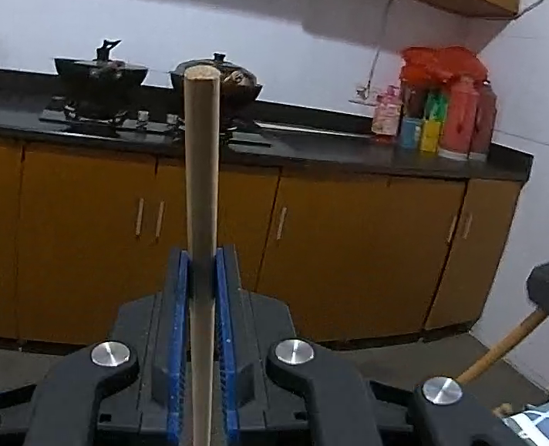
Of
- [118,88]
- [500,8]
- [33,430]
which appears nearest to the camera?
[33,430]

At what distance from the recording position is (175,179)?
4.383 feet

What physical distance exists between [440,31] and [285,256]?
1429 mm

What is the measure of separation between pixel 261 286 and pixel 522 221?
47.23 inches

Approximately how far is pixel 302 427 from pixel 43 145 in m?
1.279

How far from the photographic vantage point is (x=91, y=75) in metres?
1.304

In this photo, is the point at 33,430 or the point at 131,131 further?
the point at 131,131

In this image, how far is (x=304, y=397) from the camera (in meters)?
0.077

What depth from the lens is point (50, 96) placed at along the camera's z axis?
5.071 feet

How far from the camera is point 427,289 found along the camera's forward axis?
1.867 meters

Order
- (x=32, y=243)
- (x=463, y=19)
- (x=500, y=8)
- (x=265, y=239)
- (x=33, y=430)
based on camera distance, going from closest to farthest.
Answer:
(x=33, y=430) < (x=32, y=243) < (x=265, y=239) < (x=500, y=8) < (x=463, y=19)

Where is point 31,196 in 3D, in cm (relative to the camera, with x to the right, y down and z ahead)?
(-66.8, -5.7, 120.2)

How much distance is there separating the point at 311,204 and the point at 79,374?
4.801ft

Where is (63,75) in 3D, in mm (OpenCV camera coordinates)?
(-660, -453, 1341)

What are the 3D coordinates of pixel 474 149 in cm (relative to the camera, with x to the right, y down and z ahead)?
(90.8, -29.4, 199.8)

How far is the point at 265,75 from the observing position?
1894 mm

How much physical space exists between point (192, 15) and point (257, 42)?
290 millimetres

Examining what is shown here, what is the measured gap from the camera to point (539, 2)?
5.672 ft

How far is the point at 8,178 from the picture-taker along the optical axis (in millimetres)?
1158

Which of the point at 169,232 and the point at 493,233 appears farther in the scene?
the point at 493,233

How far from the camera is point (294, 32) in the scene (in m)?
1.878

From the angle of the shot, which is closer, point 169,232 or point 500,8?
point 169,232

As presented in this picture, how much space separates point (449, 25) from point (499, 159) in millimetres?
727
